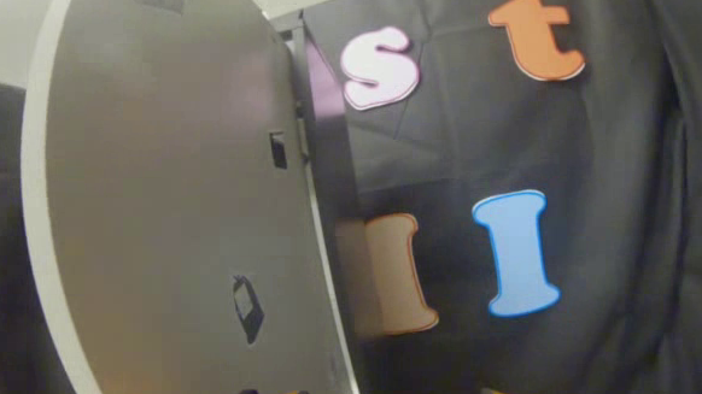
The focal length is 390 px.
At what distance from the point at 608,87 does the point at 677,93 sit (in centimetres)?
17.8

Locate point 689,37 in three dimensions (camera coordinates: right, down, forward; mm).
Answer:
(720, -452, 568)

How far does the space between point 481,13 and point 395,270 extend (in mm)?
733

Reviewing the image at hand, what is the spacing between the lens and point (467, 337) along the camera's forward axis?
0.82 meters

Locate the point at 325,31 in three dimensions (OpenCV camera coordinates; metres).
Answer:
(-0.081, -0.506, 0.971)

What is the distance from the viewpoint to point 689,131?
630 millimetres

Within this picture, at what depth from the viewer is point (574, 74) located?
736 mm

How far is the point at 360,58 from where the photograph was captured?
3.045ft

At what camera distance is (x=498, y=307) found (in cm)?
79.5

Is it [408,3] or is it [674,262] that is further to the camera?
[408,3]

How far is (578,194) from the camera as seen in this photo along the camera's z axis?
73.9 centimetres

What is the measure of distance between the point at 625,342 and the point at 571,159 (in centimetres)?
50.7

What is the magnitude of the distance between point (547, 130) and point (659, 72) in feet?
1.09

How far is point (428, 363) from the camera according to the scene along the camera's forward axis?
2.806 ft

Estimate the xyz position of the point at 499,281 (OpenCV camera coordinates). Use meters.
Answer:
(0.321, 0.207, 0.795)

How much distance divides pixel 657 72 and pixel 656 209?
361 mm

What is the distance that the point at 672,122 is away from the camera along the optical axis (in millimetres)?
655

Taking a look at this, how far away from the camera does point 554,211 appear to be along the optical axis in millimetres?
756

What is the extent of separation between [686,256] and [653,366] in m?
0.34

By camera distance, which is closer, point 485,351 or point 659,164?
point 659,164
